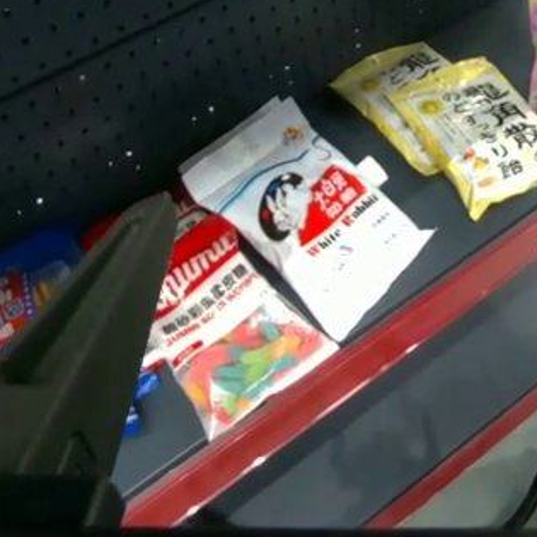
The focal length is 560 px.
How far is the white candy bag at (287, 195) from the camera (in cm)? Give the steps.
Real size ≈ 22.1 cm
Endpoints: (225, 136), (387, 289)
Size in the image = √((387 − 225)² + (289 − 136)²) = 223 px
Distance = focal length × real size ÷ size in the image = 560 × 22.1 ÷ 223 = 55.5 cm
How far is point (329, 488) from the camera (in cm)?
80.1
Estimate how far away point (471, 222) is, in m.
0.543
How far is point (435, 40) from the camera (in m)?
0.715
